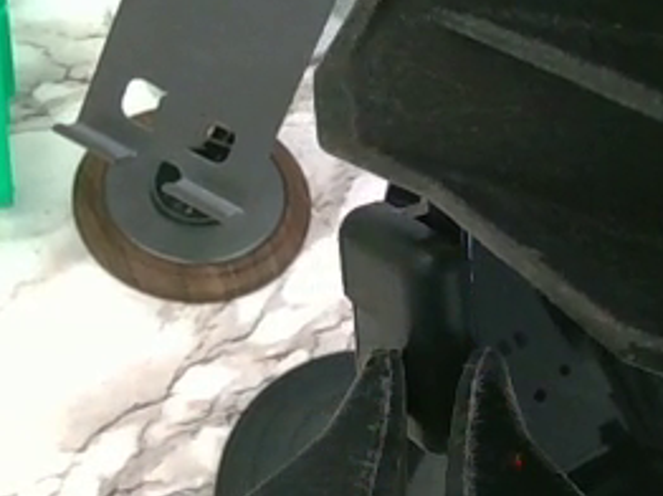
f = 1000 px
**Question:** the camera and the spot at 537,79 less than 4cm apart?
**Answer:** No

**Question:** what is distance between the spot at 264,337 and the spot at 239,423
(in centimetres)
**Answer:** Approx. 3.8cm

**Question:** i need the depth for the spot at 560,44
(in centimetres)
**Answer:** Approx. 9.6cm

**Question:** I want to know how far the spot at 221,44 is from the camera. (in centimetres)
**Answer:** Approx. 34.4cm

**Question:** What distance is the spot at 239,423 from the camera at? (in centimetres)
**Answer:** Approx. 37.0cm

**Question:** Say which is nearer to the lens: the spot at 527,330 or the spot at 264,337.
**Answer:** The spot at 527,330

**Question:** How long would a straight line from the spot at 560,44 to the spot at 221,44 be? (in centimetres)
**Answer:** Approx. 25.9cm

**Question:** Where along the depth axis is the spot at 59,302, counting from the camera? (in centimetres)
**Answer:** Approx. 38.7cm

